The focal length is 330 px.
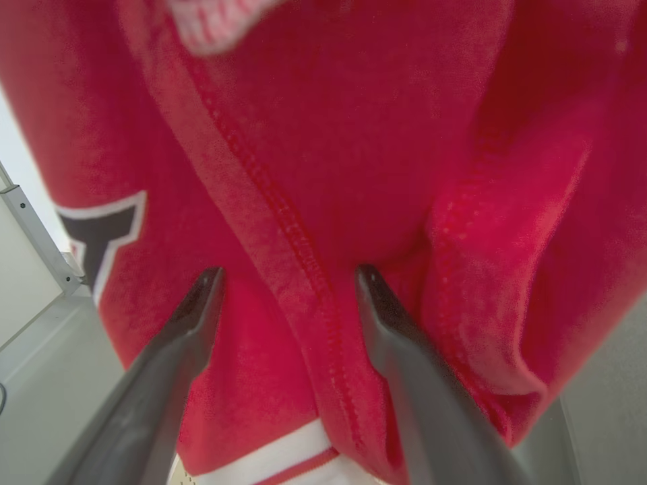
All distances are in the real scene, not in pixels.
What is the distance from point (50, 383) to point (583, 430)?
98.3cm

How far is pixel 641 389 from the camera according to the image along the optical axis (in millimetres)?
313

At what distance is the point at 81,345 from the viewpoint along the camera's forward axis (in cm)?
76.4

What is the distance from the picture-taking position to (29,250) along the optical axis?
0.743 metres

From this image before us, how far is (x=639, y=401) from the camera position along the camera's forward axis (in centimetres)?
30.8

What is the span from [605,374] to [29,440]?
949 mm

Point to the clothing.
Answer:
(342, 168)

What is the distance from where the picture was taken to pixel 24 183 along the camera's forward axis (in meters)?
0.728

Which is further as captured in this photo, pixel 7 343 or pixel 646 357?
pixel 7 343

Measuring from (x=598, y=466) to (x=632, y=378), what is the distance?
10.6 centimetres

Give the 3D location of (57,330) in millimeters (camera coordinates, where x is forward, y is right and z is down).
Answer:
(816, -716, 235)

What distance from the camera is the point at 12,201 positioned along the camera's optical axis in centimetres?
69.6

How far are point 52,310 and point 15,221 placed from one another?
0.821 feet

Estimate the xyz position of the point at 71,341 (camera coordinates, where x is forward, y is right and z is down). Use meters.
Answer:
(0.779, -0.645, 0.251)

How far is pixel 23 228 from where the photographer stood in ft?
2.376

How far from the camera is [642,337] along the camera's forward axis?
33.7 cm
